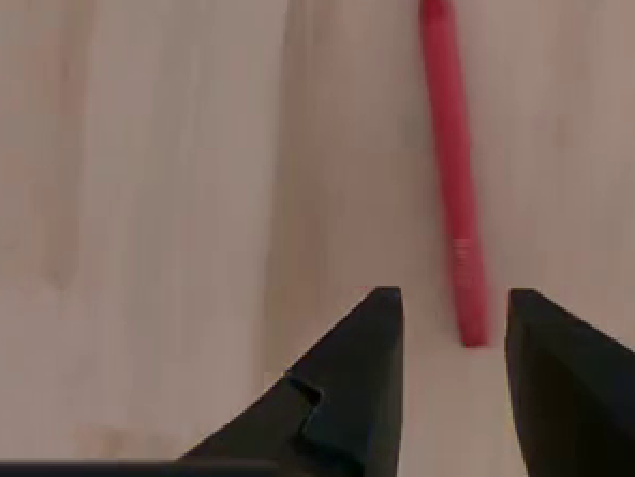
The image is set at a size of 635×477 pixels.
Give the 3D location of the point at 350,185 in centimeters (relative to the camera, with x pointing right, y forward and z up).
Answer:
(0.8, 16.2, 1.2)

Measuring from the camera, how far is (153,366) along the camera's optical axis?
0.568 ft

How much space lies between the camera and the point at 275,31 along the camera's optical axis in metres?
0.161

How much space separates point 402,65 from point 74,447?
0.120 meters

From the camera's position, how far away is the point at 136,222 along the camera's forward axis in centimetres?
17.0

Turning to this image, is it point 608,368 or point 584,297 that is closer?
point 608,368

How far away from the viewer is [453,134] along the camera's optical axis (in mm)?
154

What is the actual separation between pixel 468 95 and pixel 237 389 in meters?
0.088

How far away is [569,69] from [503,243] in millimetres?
43

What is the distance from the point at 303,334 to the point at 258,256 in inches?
0.83

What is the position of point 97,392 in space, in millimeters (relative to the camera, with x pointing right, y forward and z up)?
(-52, 176, -36)

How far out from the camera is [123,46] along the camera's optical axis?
0.165 meters

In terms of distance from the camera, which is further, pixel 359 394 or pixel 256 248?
pixel 256 248

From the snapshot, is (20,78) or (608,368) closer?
(608,368)

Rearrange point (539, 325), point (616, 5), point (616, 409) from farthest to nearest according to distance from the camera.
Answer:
point (616, 5) → point (539, 325) → point (616, 409)

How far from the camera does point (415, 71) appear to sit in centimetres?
15.7

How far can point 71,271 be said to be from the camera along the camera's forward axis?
0.568 feet

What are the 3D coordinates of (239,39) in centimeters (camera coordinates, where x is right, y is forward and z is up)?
(-1.8, 16.2, 4.6)

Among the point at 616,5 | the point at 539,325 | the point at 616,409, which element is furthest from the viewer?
the point at 616,5

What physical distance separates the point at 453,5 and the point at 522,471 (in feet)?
0.363

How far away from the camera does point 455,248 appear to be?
0.158 m

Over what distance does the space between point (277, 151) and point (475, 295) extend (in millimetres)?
57

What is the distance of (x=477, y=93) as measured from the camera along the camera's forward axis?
15.6 cm
